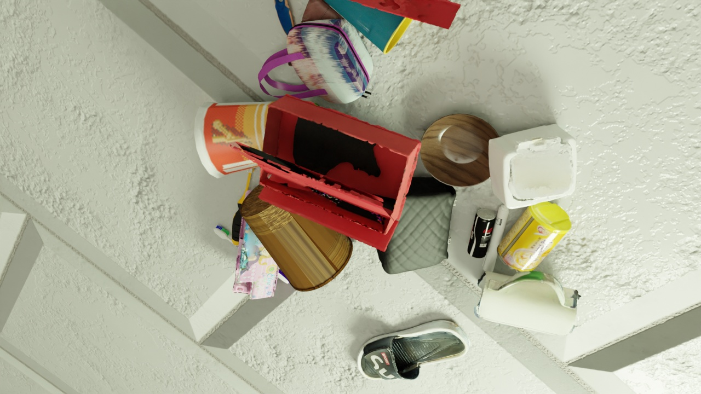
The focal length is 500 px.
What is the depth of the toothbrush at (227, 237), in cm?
101.2
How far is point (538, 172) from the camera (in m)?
0.63
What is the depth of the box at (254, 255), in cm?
94.6
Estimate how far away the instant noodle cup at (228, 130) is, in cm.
80.7
